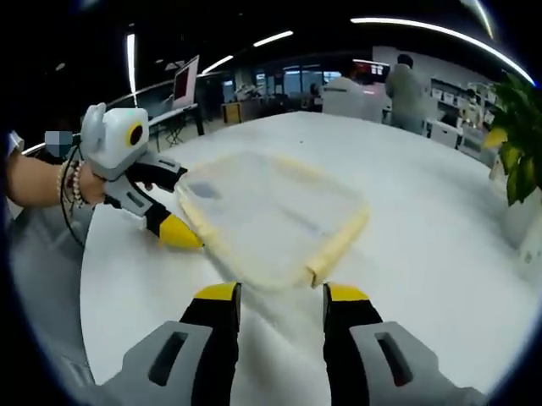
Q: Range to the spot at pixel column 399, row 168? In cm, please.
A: Around 31.6 cm
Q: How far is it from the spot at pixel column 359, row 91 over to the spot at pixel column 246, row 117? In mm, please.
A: Around 3872 mm
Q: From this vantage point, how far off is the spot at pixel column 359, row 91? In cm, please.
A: Around 160.6 cm
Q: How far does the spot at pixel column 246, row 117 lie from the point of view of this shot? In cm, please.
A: Around 475.3 cm
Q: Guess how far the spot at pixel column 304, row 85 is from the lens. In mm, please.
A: Around 4188 mm
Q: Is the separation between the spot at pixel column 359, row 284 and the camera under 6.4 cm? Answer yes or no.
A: No
